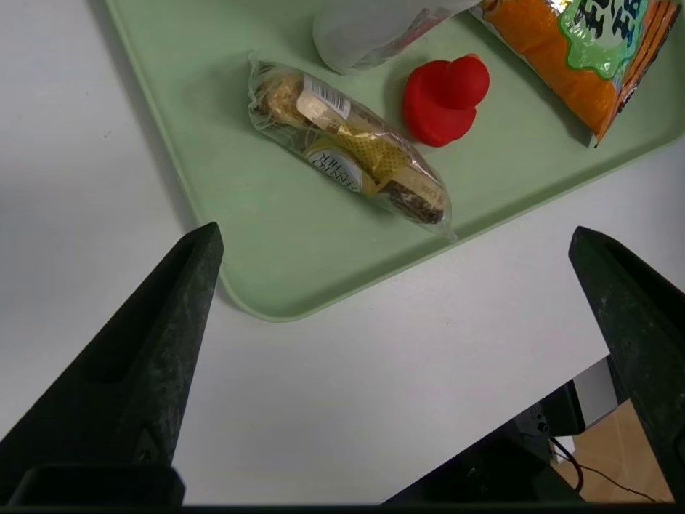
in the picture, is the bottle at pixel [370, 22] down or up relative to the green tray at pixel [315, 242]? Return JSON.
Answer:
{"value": "up"}
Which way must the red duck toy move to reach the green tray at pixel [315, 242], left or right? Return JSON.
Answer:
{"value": "left"}
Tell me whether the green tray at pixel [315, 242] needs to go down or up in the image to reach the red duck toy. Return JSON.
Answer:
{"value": "up"}
